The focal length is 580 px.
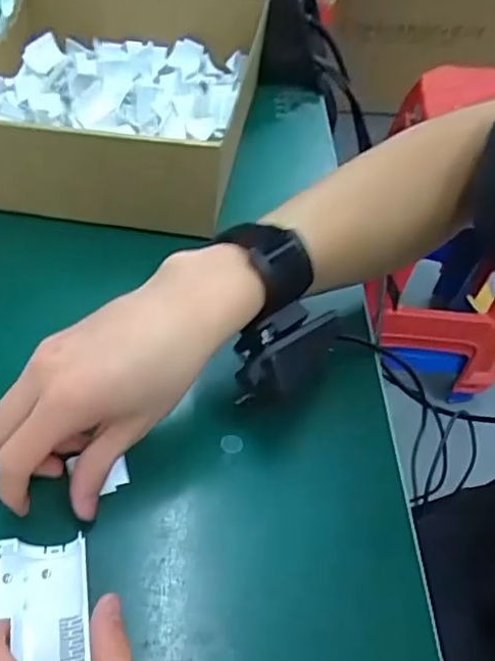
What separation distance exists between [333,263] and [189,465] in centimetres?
15.2

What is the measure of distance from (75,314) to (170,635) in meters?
0.331

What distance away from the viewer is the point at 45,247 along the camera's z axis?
1.650ft

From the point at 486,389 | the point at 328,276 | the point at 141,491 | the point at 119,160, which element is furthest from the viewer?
the point at 486,389

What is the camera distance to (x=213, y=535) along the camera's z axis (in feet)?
1.050

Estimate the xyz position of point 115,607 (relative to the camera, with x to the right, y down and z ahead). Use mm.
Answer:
(-61, 129, 247)

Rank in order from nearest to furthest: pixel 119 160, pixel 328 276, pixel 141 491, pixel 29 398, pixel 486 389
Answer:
pixel 29 398
pixel 141 491
pixel 328 276
pixel 119 160
pixel 486 389

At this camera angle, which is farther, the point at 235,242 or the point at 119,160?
the point at 119,160

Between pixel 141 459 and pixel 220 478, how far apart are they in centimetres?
5.0

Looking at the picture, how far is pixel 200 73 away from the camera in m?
0.611

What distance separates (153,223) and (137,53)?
20.5 centimetres

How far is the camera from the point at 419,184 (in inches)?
15.58

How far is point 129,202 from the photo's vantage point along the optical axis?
1.548 ft

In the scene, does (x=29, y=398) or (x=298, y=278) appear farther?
(x=298, y=278)

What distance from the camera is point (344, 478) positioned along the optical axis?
0.365 meters

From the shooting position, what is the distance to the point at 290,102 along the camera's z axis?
2.087 feet

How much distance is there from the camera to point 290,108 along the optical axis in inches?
24.91

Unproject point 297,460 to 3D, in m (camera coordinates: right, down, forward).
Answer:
(0.029, 0.083, 0.367)

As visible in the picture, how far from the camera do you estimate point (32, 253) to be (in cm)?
50.5

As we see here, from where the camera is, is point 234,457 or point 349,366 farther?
point 349,366

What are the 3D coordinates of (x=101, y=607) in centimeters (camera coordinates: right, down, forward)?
(-6.7, 12.9, 24.5)

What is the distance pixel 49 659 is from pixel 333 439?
217 mm

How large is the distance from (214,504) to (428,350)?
3.197ft
